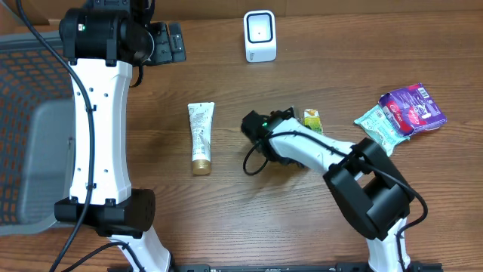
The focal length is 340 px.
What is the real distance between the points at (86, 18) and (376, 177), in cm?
45.6
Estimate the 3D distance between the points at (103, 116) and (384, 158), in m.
0.386
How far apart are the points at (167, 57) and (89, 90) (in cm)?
20.2
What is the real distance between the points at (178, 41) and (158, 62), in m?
0.053
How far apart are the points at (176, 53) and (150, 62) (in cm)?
5.0
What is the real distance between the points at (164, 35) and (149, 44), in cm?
5.9
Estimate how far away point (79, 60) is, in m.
0.409
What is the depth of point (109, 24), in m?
0.403
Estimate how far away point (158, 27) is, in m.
0.582
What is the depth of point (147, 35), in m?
0.533
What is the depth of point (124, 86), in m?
0.441
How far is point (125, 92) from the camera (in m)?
0.449
